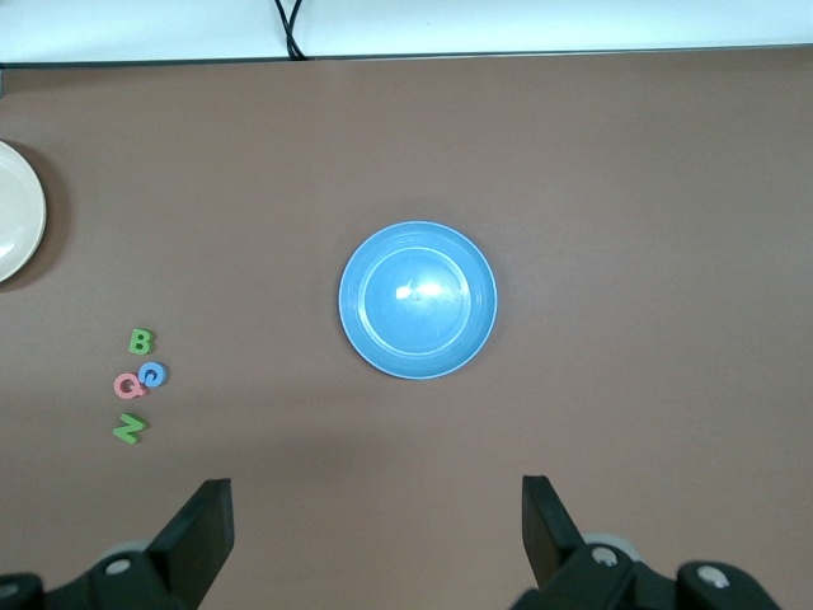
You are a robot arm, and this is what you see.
Judging by the image, how wide do you think the blue plate near [419, 286] is? Tell me briefly.
Answer:
Close to 19.9 cm.
Camera-to-blue plate near [419, 286] range? Tell me briefly.
Answer:
Around 63.5 cm.
